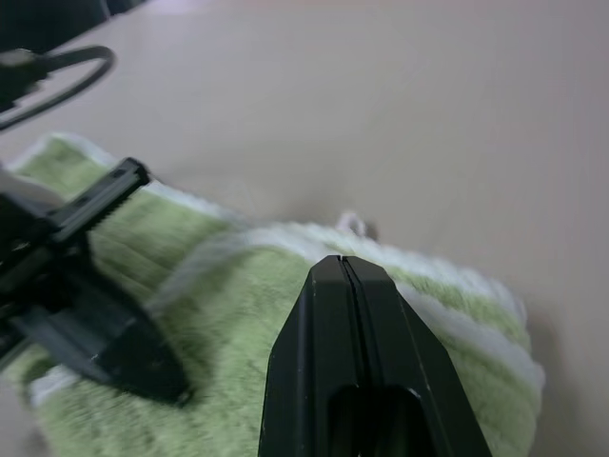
Comparing how far pixel <399, 355> and pixel <101, 370> are from the camera, the nearer is pixel <399, 355>.
From the viewpoint of this photo, pixel <282, 288> is 131 mm away.
Measured from the camera, the farther of pixel <196, 426> and pixel <405, 344> is pixel <196, 426>.
From where the picture was taken, pixel <45, 243> is about 139 mm away.
